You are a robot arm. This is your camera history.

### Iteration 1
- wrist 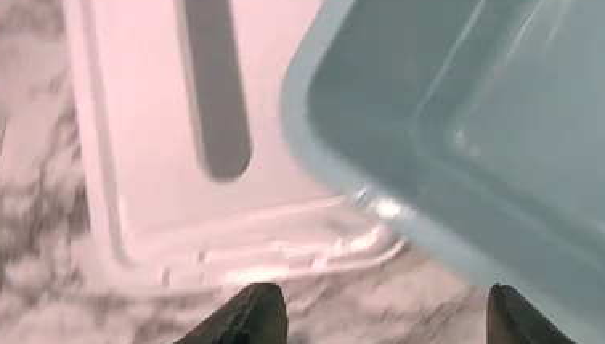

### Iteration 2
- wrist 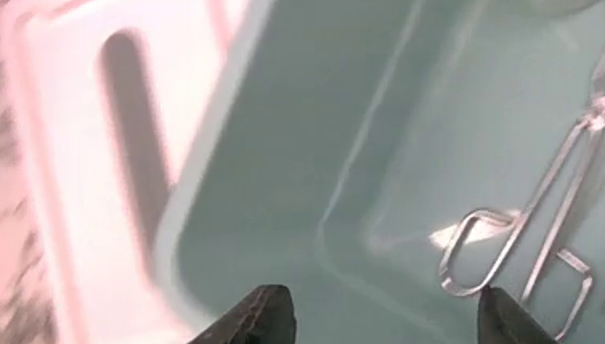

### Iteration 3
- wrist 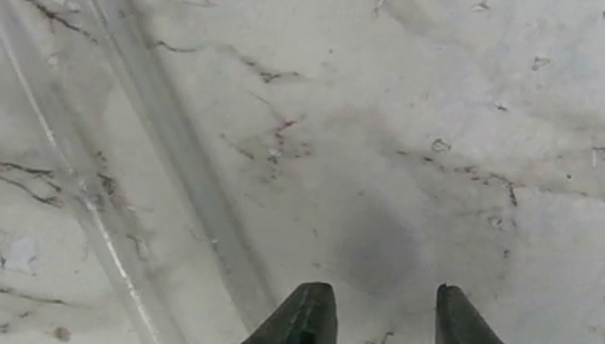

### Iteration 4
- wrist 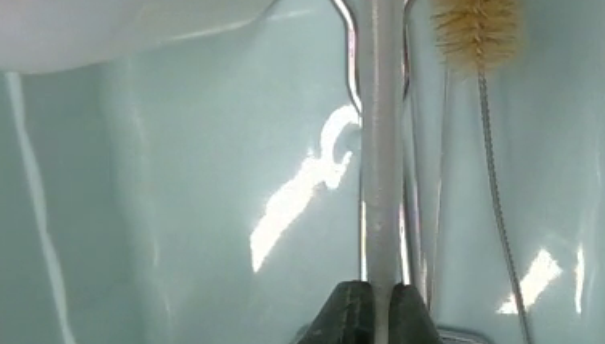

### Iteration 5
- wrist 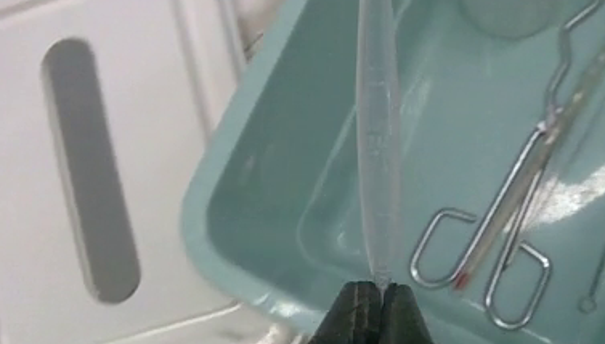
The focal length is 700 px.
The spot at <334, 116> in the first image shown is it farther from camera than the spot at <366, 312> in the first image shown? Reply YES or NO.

NO

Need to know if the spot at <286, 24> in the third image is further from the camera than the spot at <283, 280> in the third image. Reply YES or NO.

NO

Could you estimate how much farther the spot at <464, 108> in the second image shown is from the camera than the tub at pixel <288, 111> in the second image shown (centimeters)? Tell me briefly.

Close to 6.8 centimetres.

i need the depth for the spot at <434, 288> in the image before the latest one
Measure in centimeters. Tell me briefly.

It's 23.5 centimetres away.

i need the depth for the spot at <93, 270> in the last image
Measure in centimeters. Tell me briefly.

About 44.1 centimetres.

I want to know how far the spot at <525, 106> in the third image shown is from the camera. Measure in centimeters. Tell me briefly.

Its depth is about 14.3 centimetres.

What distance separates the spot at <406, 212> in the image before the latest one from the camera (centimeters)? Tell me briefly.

Around 22.9 centimetres.

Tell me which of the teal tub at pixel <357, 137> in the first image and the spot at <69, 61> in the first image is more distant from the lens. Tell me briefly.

Looks like the spot at <69, 61> in the first image.

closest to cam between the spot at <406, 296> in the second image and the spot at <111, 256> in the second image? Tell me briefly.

Pretty sure it's the spot at <406, 296> in the second image.

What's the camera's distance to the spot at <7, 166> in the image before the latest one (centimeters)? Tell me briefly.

About 20.6 centimetres from the camera.

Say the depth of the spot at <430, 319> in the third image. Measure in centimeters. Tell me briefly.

Roughly 16.9 centimetres.

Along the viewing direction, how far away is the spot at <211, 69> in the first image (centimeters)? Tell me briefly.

It's about 42.9 centimetres away.

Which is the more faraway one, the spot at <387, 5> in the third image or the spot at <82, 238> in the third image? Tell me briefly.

The spot at <82, 238> in the third image.

